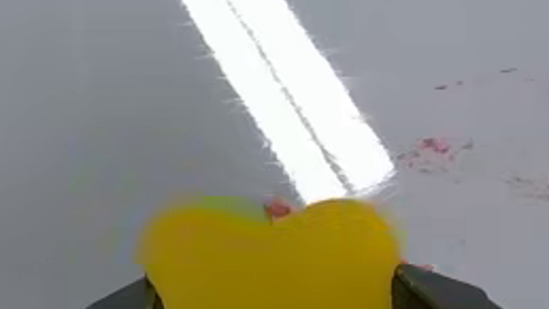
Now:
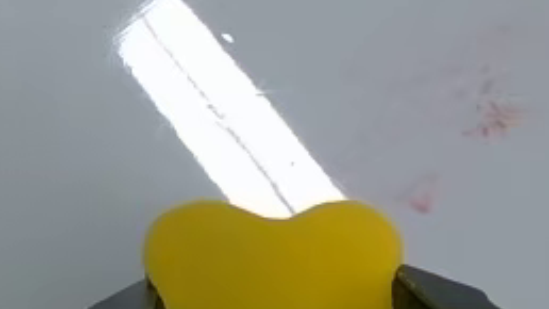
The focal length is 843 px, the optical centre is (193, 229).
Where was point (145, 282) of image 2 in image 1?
on the gripper
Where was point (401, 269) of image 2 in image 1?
on the gripper
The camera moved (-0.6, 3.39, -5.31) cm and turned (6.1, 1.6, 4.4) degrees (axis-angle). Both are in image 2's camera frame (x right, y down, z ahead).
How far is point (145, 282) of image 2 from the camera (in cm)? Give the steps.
Match in image 1: it moves with the camera, so can't triangulate
Estimated depth ≈ 10.0 cm
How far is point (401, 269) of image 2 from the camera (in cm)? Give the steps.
Match in image 1: it moves with the camera, so can't triangulate
Estimated depth ≈ 9.8 cm
